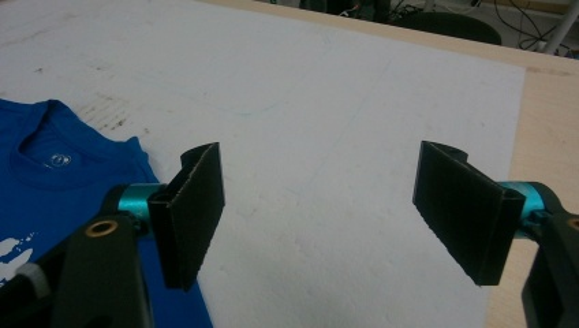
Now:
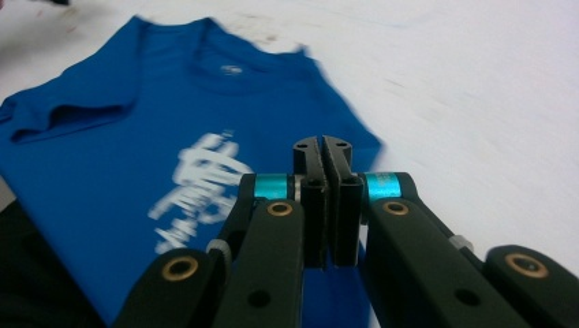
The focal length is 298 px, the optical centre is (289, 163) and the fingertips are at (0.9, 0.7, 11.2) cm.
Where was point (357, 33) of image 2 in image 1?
[204, 120]
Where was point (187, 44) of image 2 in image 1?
[24, 127]
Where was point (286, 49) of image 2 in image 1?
[129, 136]
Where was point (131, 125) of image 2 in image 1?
out of view
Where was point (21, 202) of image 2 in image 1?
out of view
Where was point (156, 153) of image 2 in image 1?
out of view
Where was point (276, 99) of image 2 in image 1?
[96, 195]
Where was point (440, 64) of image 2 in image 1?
[272, 157]
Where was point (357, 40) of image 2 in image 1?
[202, 128]
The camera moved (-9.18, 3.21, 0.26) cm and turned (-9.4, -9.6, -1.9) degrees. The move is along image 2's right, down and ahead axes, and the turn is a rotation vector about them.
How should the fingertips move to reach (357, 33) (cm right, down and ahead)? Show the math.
In image 1: (204, 120)
Lens distortion: small
With the camera's turn undone = (204, 120) rotated by (9.4, 9.6, 1.9) degrees = (256, 69)
Disparity in x = 256 - 357 = -101 px
Pixels from centre = 256 - 289 = -33 px
Depth = (focal length * move right - pixels from centre * move ahead) / disparity = (298 * (-9.18) - (-33) * 0.26) / (-101) = (-2735.64 - (-8.58)) / (-101) = -2727.06 / (-101) = 27.0 cm
Right of the camera = (x - centre x) * depth / focal length = (357 - 289) * 27.0 / 298 = 6.2 cm
Down from the camera = (y - centre y) * depth / focal length = (33 - 163) * 27.0 / 298 = -11.8 cm
Offset = (right, down, depth) - fingertips = (6.2, -11.8, 27.0) - (0.9, 0.7, 11.2) = (5.3, -12.5, 15.8) cm
Is that point where the fingertips would close? no
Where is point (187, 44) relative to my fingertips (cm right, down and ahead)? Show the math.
In image 1: (24, 127)
Lens distortion: small
With the camera's turn undone = (24, 127) rotated by (9.4, 9.6, 1.9) degrees = (98, 76)
Disparity in x = 98 - 187 = -89 px
Pixels from centre = 98 - 289 = -191 px
Depth = (focal length * move right - pixels from centre * move ahead) / disparity = (298 * (-9.18) - (-191) * 0.26) / (-89) = (-2735.64 - (-49.66)) / (-89) = -2685.98 / (-89) = 30.2 cm
Right of the camera = (x - centre x) * depth / focal length = (187 - 289) * 30.2 / 298 = -10.3 cm
Down from the camera = (y - centre y) * depth / focal length = (44 - 163) * 30.2 / 298 = -12.1 cm
Offset = (right, down, depth) - fingertips = (-10.3, -12.1, 30.2) - (0.9, 0.7, 11.2) = (-11.2, -12.8, 19.0) cm
Is that point where the fingertips would close? no
